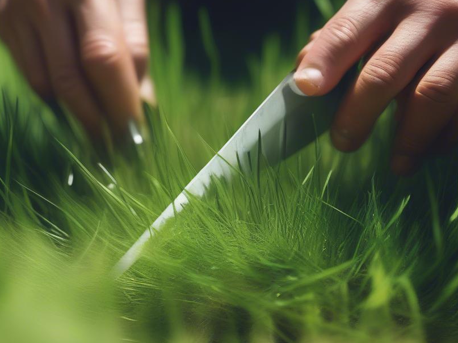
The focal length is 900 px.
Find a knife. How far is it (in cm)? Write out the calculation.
Position in the image: (242, 148)
Opposite edges: (113, 269), (350, 70)
Size in the image = sqrt((350 - 113)**2 + (269 - 70)**2) = 309 px
True size ~ 15.5 cm
Depth = focal length * true size / size in the image = 900 * 15.5 / 309 = 45.1 cm
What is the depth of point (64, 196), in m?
0.457
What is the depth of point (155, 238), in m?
0.416
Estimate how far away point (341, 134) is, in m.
0.463
